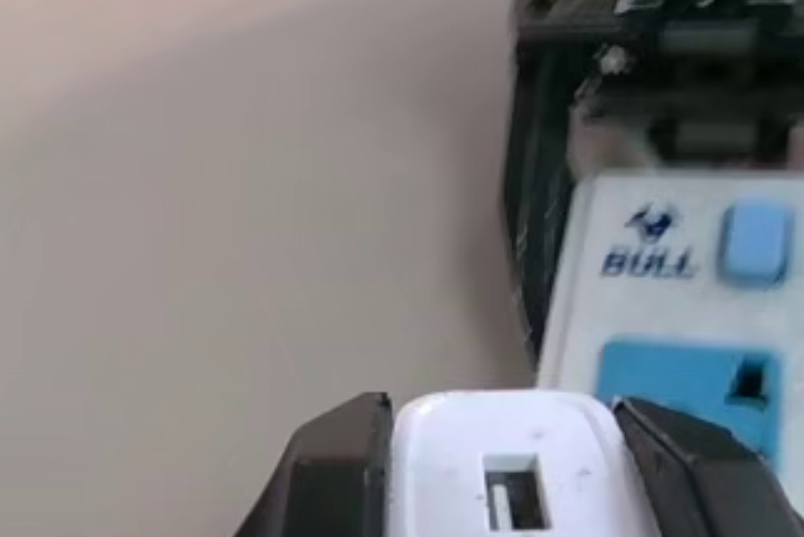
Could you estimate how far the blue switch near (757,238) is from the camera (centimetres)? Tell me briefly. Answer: Looks like 17.9cm.
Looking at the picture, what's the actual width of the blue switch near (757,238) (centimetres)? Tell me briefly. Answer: Best guess: 1.2cm.
